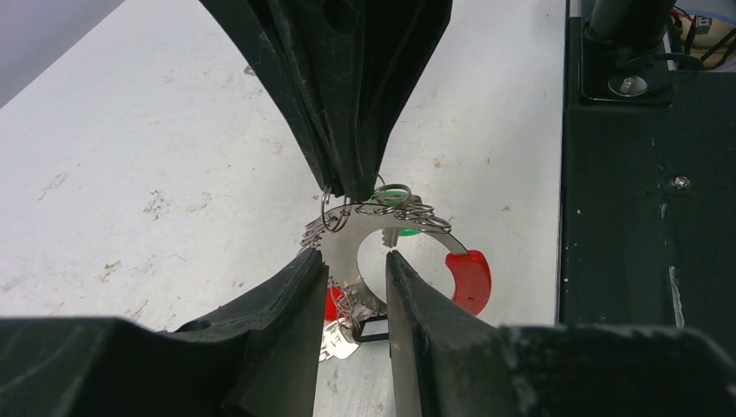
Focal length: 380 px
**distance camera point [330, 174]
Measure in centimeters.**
14 centimeters

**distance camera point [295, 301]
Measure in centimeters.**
9 centimeters

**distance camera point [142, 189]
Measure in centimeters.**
37 centimeters

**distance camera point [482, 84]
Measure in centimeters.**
37 centimeters

